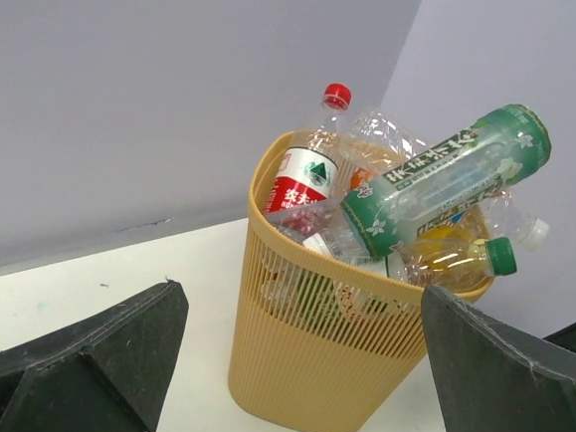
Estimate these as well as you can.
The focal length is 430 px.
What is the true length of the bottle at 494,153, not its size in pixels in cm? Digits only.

20.9

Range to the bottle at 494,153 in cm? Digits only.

34.8

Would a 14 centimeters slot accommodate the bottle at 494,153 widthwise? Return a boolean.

True

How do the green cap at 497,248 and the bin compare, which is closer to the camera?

green cap

